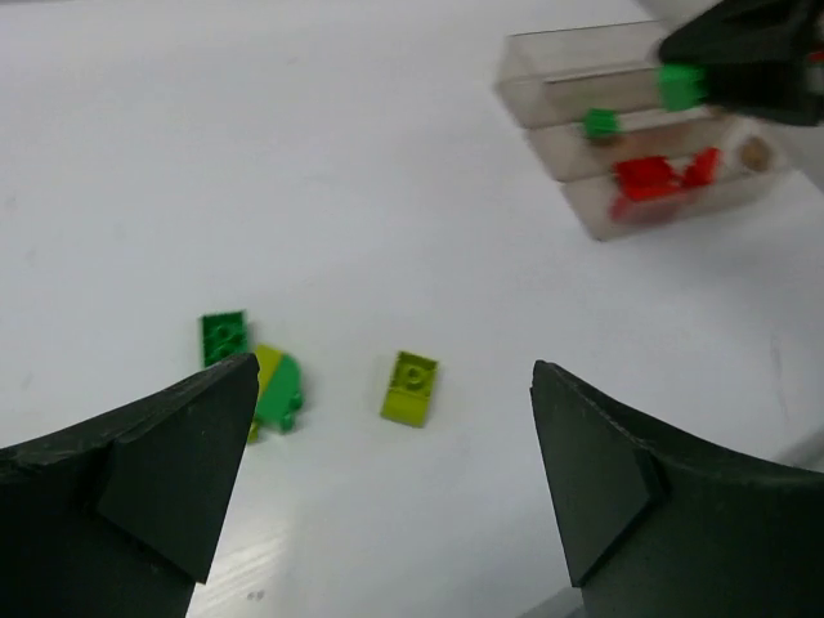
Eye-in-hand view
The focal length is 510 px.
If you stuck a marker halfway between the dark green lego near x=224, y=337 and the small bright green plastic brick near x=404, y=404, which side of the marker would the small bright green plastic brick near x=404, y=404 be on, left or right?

right

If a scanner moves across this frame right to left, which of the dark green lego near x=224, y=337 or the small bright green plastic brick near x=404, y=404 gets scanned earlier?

the small bright green plastic brick

